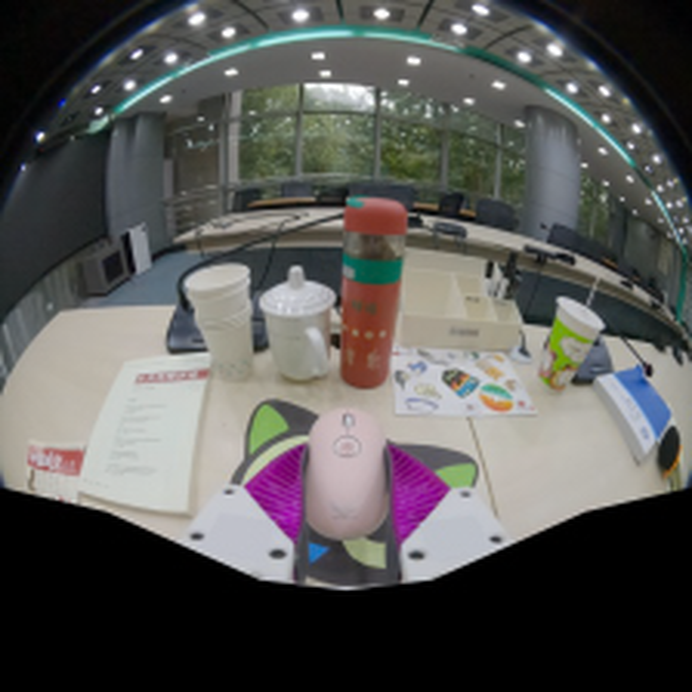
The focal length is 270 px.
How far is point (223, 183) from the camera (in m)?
3.727
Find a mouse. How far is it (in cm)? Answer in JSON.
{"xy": [347, 480], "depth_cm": 12.8}
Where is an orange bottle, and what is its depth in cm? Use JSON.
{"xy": [372, 291], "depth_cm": 26.9}
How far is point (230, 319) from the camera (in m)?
0.290
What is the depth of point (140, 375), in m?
0.319
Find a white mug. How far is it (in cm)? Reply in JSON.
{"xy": [298, 325], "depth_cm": 28.5}
